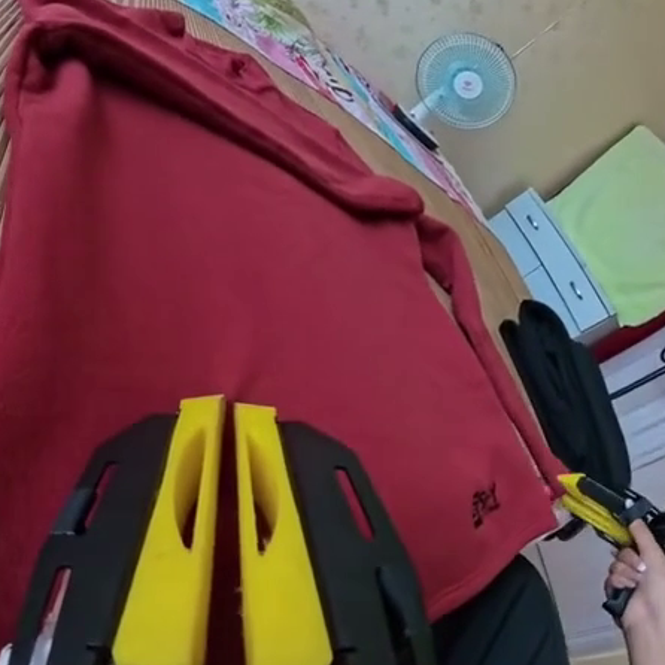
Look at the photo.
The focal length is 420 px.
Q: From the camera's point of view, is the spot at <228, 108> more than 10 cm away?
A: yes
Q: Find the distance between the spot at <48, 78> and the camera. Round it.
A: 23 cm
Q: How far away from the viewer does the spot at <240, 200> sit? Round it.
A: 32 cm
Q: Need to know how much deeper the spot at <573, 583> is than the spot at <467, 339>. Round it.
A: 158 cm
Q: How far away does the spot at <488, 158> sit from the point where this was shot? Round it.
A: 238 cm
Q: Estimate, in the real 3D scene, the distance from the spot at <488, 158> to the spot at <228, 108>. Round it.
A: 240 cm
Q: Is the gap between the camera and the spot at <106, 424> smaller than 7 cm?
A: no
